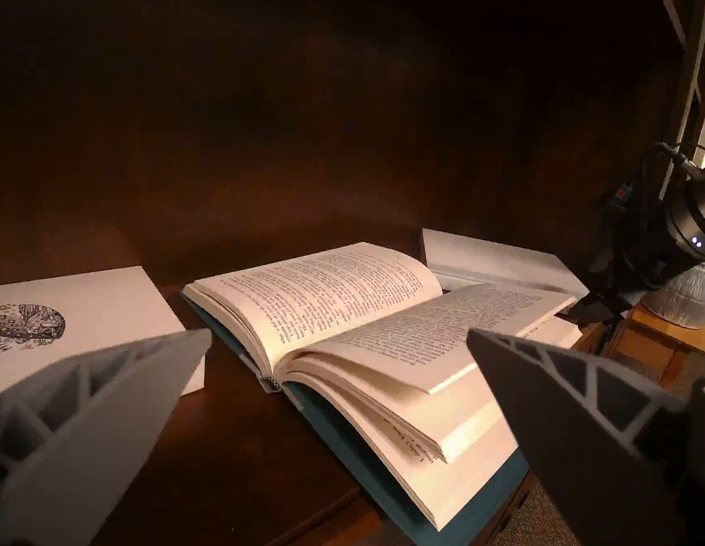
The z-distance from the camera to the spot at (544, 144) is 26.1 in.
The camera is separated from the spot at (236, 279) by 13.9 in.
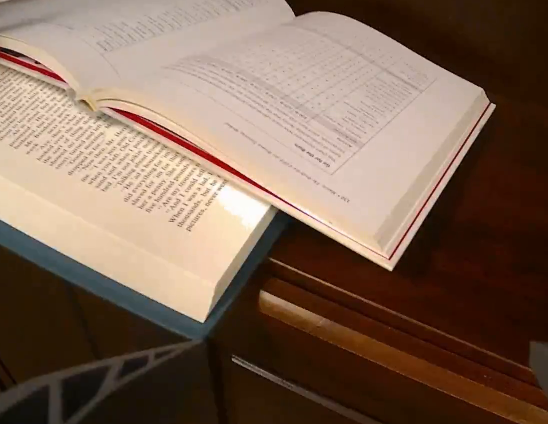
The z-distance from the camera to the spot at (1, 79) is 13.1 in.
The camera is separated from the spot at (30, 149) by 11.5 in.
